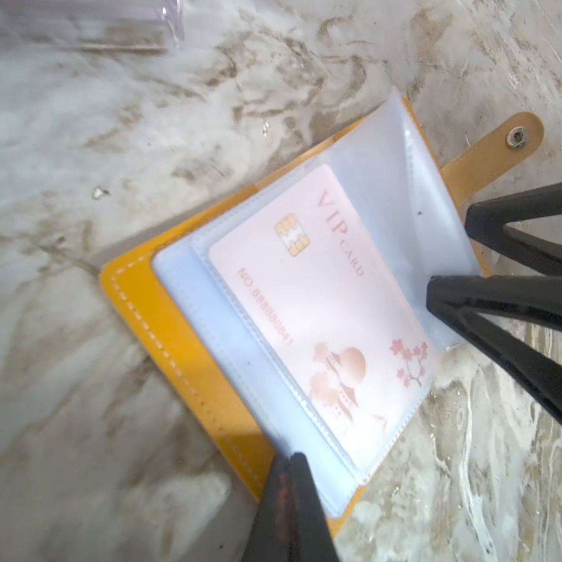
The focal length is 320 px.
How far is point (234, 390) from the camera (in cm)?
9.0
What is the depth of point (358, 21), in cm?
16.2
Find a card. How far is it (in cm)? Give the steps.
Location: (299, 262)
Edges: (264, 206), (404, 416)
Span in pixels = sqrt((404 - 264)^2 + (416 - 206)^2) = 252 px
Physical span: about 8.6 cm
Distance = focal length * physical span / span in pixels = 320 * 8.6 / 252 = 10.9 cm
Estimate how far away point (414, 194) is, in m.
0.132
